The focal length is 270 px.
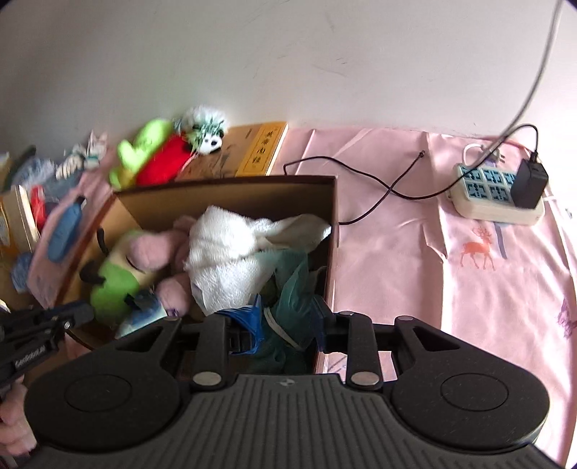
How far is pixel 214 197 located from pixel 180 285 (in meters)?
0.122

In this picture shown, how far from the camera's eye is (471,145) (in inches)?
15.30

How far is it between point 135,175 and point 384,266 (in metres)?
0.519

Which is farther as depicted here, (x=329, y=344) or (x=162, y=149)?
(x=162, y=149)

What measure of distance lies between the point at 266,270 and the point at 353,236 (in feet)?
0.505

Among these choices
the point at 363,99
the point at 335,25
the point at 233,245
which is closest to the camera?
the point at 233,245

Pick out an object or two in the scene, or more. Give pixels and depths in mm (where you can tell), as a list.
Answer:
- teal mesh sponge [292, 289]
- brown cardboard box [334, 217]: 241 mm
- power strip [498, 195]: 307 mm

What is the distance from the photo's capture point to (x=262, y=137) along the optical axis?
51.4cm

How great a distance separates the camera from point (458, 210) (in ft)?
1.109

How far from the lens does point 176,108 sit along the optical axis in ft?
1.785

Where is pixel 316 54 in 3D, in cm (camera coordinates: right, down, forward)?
(5.0, -32.4, 40.5)

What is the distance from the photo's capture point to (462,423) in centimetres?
3.6

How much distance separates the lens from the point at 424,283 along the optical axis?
0.956 feet

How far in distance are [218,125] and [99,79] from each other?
0.389 meters

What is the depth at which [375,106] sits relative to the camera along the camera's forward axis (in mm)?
462

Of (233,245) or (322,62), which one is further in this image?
(322,62)

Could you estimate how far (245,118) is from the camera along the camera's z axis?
54.6cm

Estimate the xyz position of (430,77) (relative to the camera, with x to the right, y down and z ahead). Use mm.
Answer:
(259, -288, 381)
